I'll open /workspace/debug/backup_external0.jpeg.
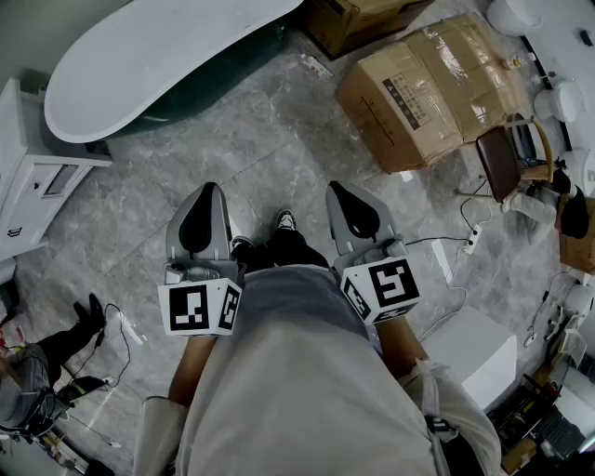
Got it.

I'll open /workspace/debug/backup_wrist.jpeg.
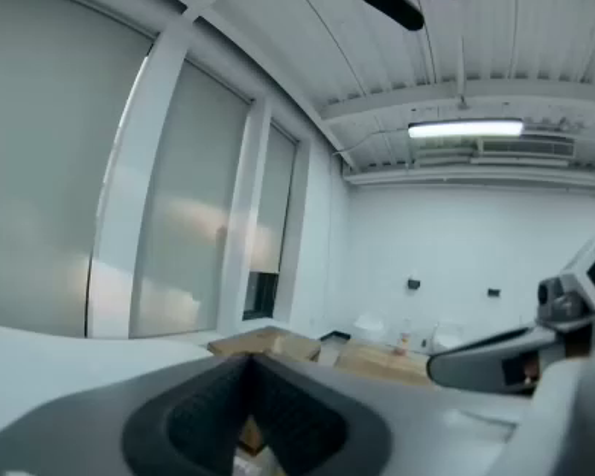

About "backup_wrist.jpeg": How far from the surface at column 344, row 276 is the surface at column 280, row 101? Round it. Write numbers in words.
Two hundred eighty-eight centimetres.

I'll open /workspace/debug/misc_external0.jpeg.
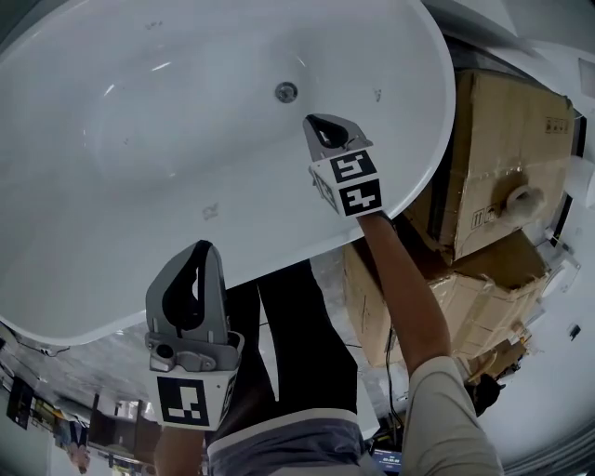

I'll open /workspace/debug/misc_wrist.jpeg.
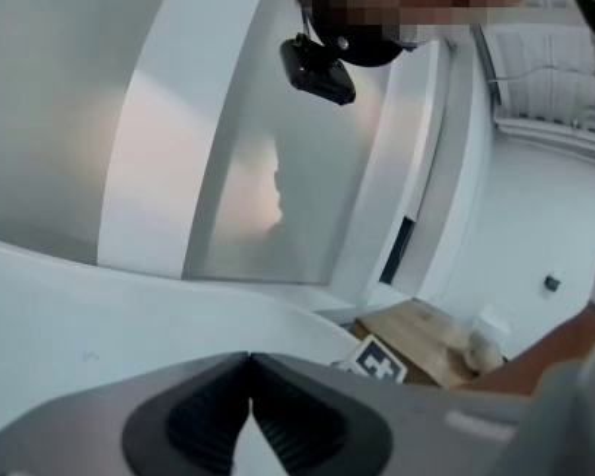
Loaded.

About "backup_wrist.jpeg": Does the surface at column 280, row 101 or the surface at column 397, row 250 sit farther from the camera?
The surface at column 397, row 250.

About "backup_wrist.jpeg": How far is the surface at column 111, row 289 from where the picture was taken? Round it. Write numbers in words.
Eighty-seven centimetres.

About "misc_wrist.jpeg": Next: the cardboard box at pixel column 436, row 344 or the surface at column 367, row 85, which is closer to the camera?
The cardboard box at pixel column 436, row 344.

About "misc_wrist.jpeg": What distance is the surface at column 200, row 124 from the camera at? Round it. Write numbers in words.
Forty-one centimetres.

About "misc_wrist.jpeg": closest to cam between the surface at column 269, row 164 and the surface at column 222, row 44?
The surface at column 222, row 44.

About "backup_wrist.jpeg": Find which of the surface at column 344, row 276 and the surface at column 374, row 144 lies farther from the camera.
The surface at column 344, row 276.

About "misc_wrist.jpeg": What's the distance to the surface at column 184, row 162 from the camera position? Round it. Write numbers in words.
Forty-one centimetres.

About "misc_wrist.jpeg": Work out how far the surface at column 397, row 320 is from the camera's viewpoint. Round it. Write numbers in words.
Seventy-two centimetres.

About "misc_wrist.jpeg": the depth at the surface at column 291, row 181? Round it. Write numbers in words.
Eighty-two centimetres.

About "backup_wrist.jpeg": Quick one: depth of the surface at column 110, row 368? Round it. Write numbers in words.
Seventy-seven centimetres.

